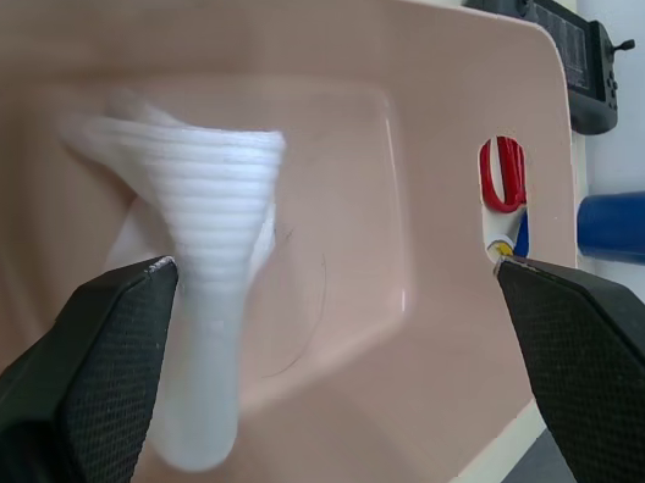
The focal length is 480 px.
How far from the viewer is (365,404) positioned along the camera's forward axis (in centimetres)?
21.4

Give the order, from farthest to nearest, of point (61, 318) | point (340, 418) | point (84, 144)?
1. point (340, 418)
2. point (84, 144)
3. point (61, 318)

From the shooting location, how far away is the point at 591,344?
0.236 ft

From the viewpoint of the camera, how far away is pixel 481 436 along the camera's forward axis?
187mm

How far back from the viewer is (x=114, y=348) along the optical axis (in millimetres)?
67

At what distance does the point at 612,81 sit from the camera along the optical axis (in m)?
0.45

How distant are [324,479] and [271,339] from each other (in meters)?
0.08

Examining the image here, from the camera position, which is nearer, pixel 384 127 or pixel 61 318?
pixel 61 318

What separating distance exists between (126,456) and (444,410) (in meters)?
0.16

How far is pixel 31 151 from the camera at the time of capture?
153 millimetres

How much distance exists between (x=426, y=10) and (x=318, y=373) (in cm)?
17.2

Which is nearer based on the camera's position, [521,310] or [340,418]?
[521,310]

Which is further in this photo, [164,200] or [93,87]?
[93,87]

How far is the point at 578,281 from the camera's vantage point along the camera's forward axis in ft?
0.26

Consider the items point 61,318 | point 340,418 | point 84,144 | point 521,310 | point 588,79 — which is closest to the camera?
point 61,318

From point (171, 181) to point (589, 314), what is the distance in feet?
0.29

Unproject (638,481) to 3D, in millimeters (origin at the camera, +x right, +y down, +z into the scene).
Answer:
(41, 31, 65)

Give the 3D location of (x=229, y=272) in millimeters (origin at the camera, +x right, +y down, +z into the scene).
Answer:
(-23, 8, 119)

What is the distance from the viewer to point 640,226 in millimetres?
441

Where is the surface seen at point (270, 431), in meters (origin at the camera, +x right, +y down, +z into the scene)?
(-0.022, 0.080, 0.204)

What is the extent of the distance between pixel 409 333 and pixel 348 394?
6.3cm

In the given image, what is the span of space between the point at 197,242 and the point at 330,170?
0.506 feet

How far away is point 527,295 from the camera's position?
9.3 centimetres
